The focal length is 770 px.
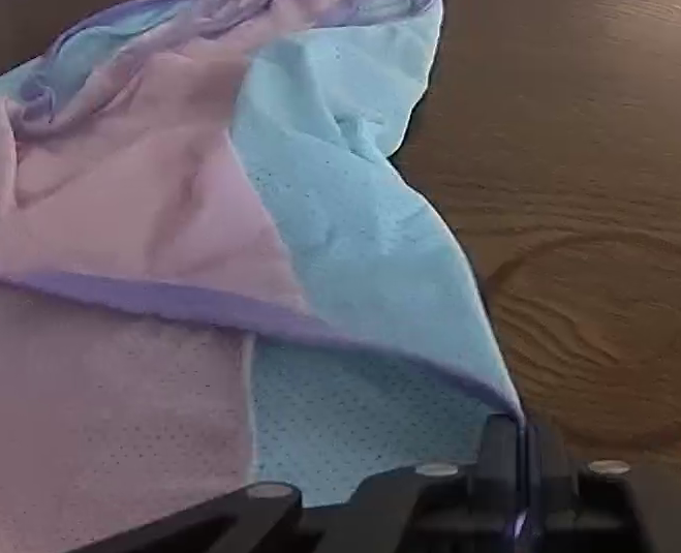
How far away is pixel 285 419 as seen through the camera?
0.569ft

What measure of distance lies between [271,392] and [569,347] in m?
0.08

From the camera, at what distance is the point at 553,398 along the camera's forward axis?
18.1 centimetres

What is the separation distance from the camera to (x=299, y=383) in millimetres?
180

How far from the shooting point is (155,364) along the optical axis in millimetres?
193

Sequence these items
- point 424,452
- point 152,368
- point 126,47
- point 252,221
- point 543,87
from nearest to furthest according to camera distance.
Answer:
point 424,452 < point 152,368 < point 252,221 < point 543,87 < point 126,47

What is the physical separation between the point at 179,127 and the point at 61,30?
0.691 feet

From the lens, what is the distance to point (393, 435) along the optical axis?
0.16 meters

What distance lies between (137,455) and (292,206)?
3.21 inches

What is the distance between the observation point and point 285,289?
0.646 ft

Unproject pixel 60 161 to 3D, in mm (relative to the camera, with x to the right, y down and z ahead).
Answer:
(-111, -43, 286)

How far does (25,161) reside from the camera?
292 millimetres

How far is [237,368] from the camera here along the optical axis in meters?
0.19

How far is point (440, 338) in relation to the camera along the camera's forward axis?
0.569 feet

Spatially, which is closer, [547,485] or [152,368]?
[547,485]

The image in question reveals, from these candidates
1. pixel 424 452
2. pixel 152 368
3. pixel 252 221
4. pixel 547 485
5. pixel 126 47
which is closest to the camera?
pixel 547 485

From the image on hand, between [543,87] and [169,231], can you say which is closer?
[169,231]

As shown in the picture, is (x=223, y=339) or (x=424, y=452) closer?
(x=424, y=452)

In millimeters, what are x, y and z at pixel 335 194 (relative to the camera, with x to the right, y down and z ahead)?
(-2, -22, 214)

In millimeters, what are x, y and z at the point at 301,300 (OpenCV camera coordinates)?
(-10, 6, 193)

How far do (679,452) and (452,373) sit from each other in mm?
57

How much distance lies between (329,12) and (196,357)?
0.731 feet
